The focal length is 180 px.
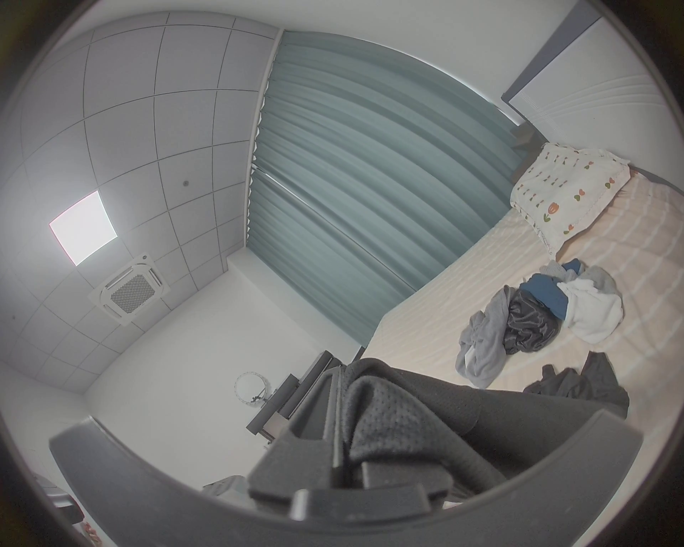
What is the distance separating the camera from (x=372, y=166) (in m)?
1.45

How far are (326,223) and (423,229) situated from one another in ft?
3.47

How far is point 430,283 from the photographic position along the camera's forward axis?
4.484ft

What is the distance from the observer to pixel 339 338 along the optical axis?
3.08m

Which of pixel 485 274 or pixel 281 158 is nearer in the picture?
pixel 485 274

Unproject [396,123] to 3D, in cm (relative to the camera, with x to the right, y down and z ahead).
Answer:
(42.7, -117.1, 115.5)

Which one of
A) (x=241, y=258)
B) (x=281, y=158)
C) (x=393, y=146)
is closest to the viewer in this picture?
(x=393, y=146)

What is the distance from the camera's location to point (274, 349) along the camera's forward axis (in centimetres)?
283.0

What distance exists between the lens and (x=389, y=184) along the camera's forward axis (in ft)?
4.86

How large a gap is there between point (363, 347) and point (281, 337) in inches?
56.46

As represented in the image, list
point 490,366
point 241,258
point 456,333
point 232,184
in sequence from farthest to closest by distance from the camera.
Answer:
1. point 241,258
2. point 232,184
3. point 456,333
4. point 490,366

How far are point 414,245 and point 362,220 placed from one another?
0.57 metres

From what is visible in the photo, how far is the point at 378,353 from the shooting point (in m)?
1.29

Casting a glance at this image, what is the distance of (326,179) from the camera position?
1.74m

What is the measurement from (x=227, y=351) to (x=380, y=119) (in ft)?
11.62

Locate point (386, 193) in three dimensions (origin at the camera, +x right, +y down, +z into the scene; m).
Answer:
(0.399, -0.715, 1.533)

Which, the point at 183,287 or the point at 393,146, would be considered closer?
the point at 393,146

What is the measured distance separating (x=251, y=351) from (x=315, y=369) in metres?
1.08

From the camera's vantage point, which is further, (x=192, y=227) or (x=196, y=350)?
(x=196, y=350)

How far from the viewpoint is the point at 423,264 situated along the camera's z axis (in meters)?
1.73

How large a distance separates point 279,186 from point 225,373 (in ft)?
9.30

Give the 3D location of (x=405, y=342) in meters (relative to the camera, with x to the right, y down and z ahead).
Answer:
(0.396, 0.420, 1.064)

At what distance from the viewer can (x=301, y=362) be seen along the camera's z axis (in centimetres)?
287.1
